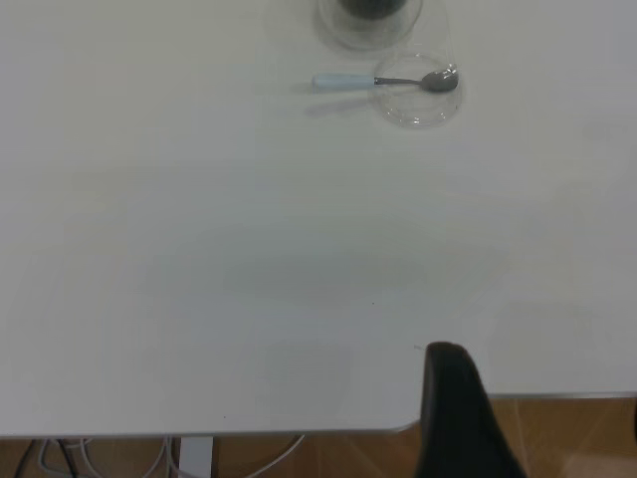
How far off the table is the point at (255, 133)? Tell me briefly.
It's 0 mm up.
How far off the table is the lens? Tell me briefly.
The camera is at 454 mm.
